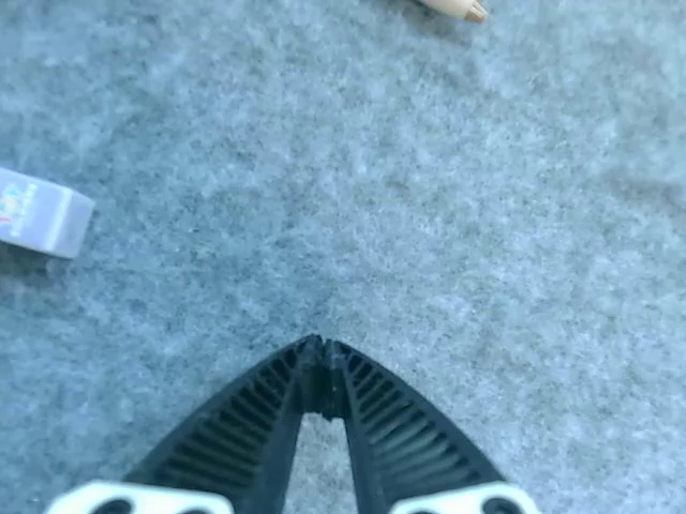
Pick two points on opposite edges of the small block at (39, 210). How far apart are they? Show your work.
Physical size ≈ 1.6 cm
Endpoints: (29, 248), (48, 182)
Size in pixels = √((48 - 29)² + (248 - 182)²) = 69 px
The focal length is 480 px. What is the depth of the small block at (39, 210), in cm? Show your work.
Depth = focal length · physical size / size in pixels = 480 · 1.6 / 69 = 11.1 cm
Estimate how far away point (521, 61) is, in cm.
15.4
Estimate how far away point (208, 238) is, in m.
0.13
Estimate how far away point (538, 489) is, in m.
0.14
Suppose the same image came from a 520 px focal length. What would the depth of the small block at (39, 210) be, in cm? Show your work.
Depth = focal length · physical size / size in pixels = 520 · 1.6 / 69 = 12.1 cm
